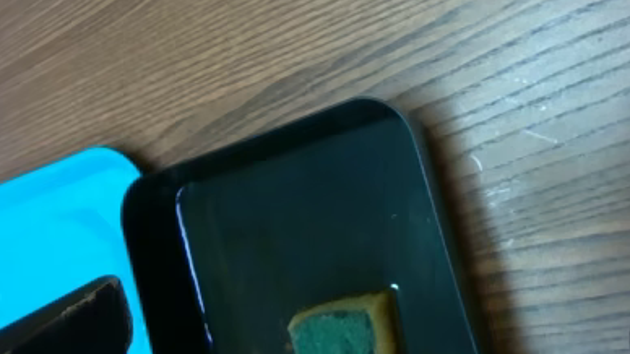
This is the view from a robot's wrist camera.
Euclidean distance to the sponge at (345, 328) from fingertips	17.6 centimetres
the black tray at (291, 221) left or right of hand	left
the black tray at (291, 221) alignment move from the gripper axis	left 5.1 centimetres, then down 11.0 centimetres
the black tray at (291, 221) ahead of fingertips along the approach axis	17.6 centimetres
